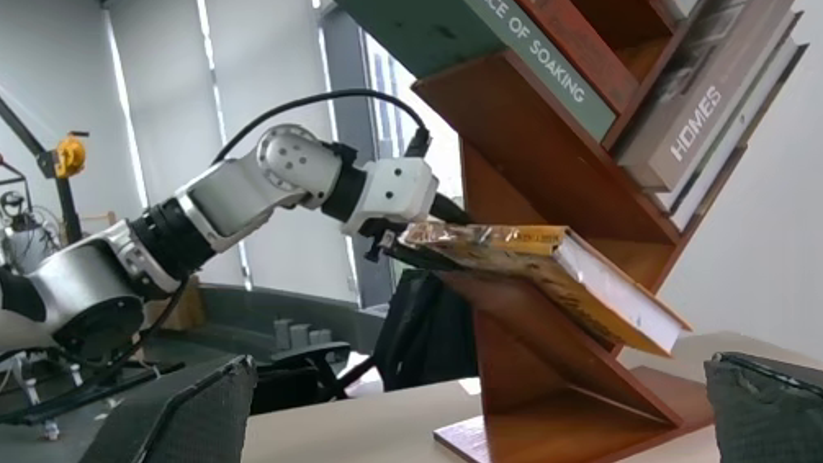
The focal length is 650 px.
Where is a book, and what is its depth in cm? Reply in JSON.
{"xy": [552, 270], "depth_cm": 40.2}
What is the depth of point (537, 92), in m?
0.41
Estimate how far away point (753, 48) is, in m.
0.45
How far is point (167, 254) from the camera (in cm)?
47.0
